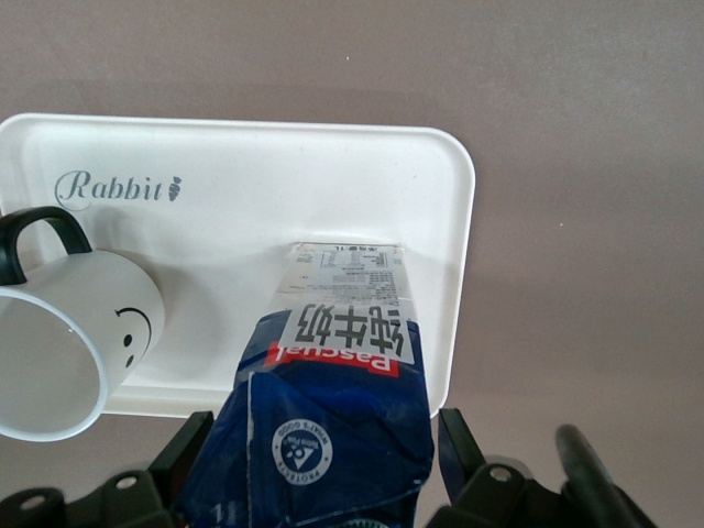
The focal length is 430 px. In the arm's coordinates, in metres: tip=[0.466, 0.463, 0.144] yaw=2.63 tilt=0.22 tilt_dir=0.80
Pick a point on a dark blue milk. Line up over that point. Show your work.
Dark blue milk: pixel (329, 385)
Going straight down, the gripper lands at: (348, 285)
Gap right in the image ≈ 0.005 m (measured parallel to the ground, though from here the point appears left of the landing spot)
Gap up in the image ≈ 0.032 m (measured parallel to the ground, though from here the point appears below the landing spot)
Image right, in the arm's axes = (cos(yaw), sin(yaw)) = (cos(2.63), sin(2.63)) = (-0.872, 0.490)
Image up, in the arm's axes = (-sin(yaw), cos(yaw)) = (-0.490, -0.872)
Move = gap right × image right + gap up × image up = 0.005 × (-0.872, 0.490) + 0.032 × (-0.490, -0.872) = (-0.020, -0.025) m
New position = tip + move = (0.466, 0.463) + (-0.020, -0.025) = (0.446, 0.438) m
Distance to move = √((-0.020)² + (-0.025)²) = 0.032 m
Already lined up (within 0.02 m)? 0.032 ≥ 0.02, so no
